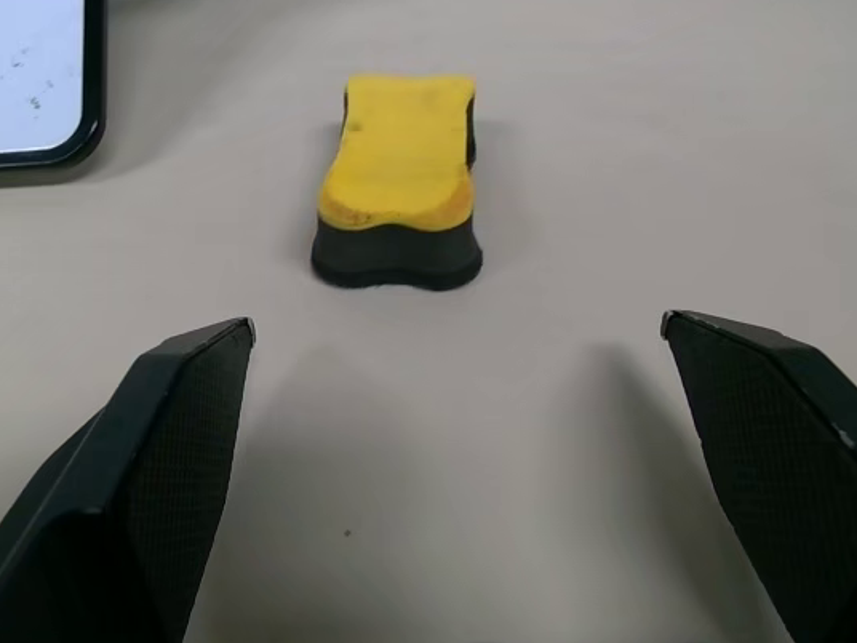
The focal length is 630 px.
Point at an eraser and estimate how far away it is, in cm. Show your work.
Position in the image: (400, 179)
Opposite edges: (323, 183), (474, 183)
Apparent size = 474 − 323 = 151 px
True size ≈ 3.1 cm
Depth = focal length × true size / apparent size = 630 × 3.1 / 151 = 12.9 cm
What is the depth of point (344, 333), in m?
0.126
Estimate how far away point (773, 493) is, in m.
0.072
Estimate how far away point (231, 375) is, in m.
0.087
